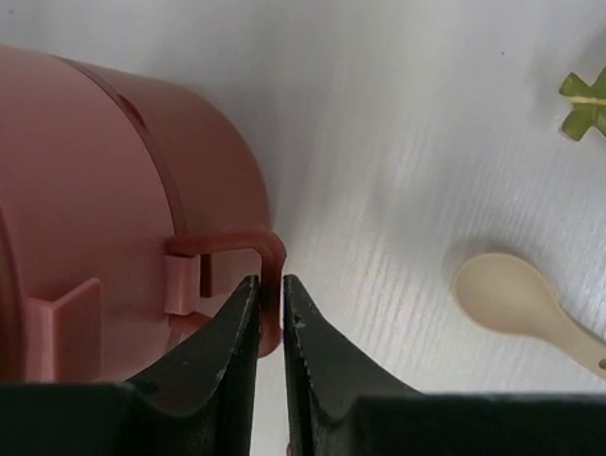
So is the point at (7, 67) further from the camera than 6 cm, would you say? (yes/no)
yes
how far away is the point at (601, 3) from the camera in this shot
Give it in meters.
0.202 m, roughly.
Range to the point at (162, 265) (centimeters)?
15.3 cm.
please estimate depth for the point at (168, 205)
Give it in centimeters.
Approximately 16.2 cm.
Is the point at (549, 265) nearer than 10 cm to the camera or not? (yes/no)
no
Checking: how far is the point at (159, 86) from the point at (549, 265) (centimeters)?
17.9 cm or so.
